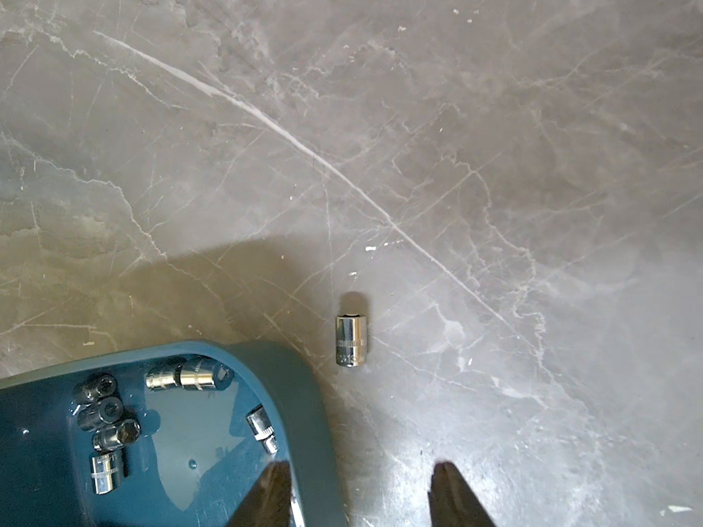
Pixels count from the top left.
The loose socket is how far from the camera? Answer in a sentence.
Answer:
The depth is 21.0 centimeters.
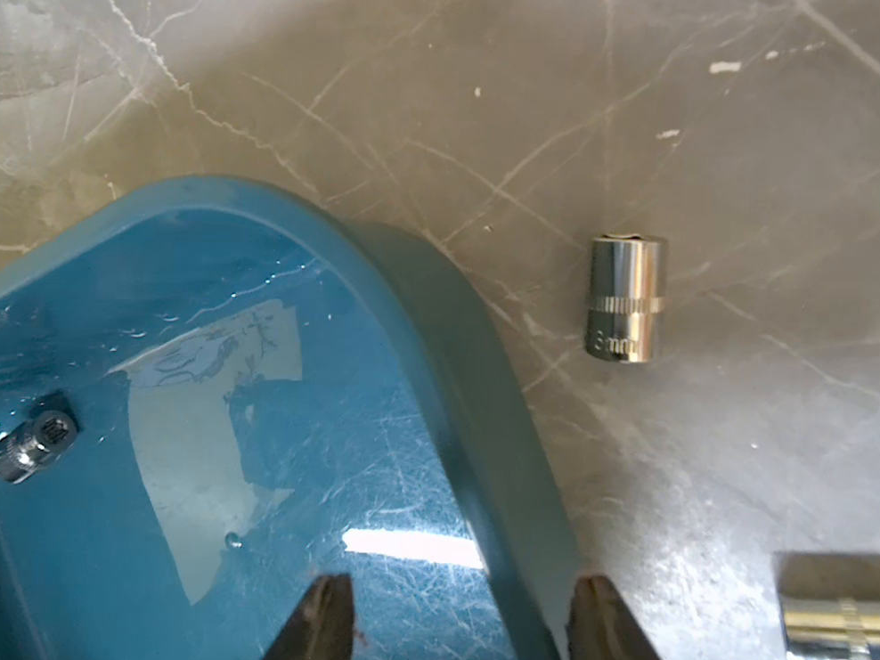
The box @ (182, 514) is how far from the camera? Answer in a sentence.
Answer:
The depth is 19.9 centimeters.
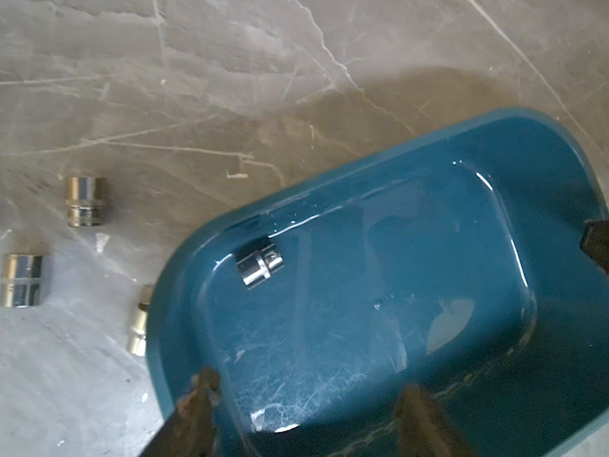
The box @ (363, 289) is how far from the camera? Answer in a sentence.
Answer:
The depth is 22.6 centimeters.
